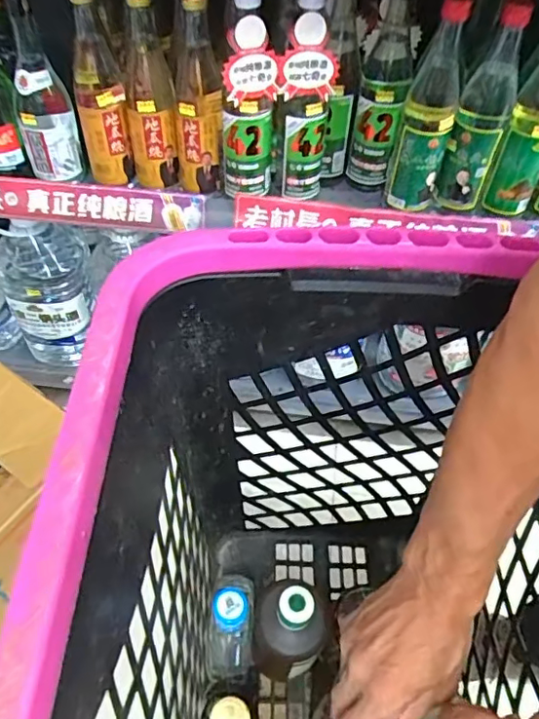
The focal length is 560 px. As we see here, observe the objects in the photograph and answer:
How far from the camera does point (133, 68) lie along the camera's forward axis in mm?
755

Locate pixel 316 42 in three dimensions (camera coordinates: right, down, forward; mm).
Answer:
(52, -357, 628)

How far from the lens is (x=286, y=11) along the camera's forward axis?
2.282ft

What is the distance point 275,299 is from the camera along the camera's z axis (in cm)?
42.6

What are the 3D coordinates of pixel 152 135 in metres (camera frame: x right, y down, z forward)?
(-0.152, -0.290, 0.714)

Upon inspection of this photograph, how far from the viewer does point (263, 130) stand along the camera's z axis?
69.4 cm

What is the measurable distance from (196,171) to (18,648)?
63.8 centimetres

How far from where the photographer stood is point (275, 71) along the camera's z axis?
64.4 cm

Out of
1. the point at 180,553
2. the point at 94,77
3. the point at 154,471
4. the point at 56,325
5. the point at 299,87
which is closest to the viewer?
the point at 154,471

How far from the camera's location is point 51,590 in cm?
24.6

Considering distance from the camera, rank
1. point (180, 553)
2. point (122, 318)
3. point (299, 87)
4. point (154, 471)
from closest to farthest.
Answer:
point (122, 318)
point (154, 471)
point (180, 553)
point (299, 87)

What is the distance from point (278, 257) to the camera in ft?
1.30

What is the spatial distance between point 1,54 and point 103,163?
0.607 feet

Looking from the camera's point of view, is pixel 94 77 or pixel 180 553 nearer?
pixel 180 553

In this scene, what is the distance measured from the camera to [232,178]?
2.444 ft

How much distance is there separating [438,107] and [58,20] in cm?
47.7

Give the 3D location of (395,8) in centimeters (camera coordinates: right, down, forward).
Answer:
(14.4, -40.3, 64.2)

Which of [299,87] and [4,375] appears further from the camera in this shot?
[4,375]

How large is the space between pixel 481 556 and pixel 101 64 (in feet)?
2.32

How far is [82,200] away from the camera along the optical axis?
0.78 m

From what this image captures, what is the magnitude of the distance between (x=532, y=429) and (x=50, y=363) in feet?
2.97

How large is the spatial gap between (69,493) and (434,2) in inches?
26.71

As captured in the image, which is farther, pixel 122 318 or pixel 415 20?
pixel 415 20
